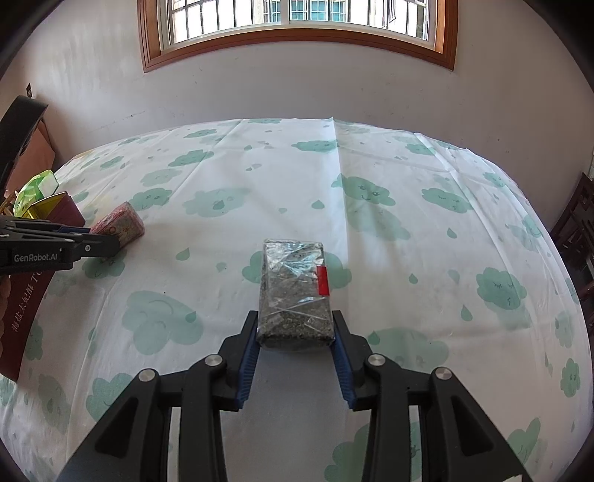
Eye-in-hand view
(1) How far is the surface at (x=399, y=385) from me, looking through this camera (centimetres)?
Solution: roughly 6.1 centimetres
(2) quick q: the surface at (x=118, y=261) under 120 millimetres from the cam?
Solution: no
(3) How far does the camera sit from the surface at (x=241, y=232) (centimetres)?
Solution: roughly 17.8 centimetres
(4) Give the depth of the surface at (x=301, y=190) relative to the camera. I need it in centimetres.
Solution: roughly 21.4 centimetres
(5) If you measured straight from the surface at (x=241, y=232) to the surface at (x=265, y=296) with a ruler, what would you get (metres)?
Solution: roughly 0.084 metres
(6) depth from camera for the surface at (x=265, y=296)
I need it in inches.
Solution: roughly 4.3 inches
